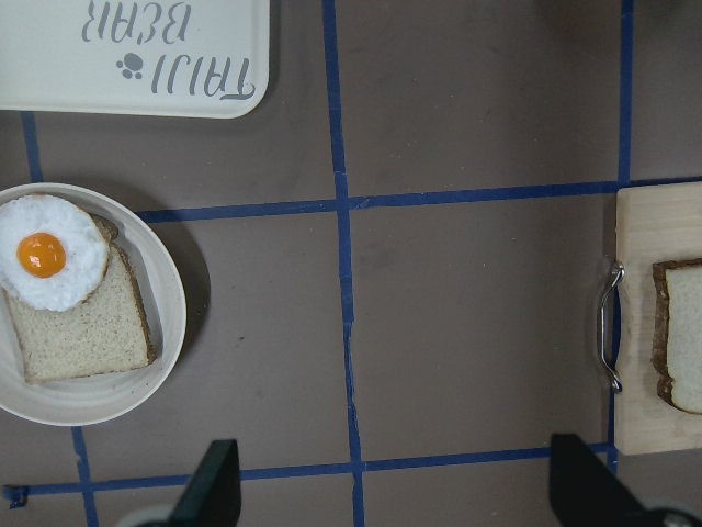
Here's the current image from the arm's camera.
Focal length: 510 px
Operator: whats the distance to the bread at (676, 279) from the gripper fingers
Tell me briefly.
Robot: roughly 35.9 centimetres
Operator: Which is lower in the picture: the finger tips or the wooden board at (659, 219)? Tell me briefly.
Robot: The finger tips are lower in the picture.
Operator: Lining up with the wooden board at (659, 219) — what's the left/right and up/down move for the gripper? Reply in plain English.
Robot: 23.9 centimetres right and 6.5 centimetres up to line up with the wooden board.
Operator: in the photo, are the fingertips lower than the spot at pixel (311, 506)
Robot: No.
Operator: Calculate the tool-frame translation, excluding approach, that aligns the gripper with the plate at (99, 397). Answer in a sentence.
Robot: In gripper coordinates, pointing the fingers straight at the plate at (99, 397) calls for a shift of 22.9 centimetres left and 8.6 centimetres down.
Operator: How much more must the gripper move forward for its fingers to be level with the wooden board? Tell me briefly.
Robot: Something like 26.7 centimetres.
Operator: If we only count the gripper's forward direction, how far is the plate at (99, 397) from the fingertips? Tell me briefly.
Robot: 26.4 centimetres ahead.
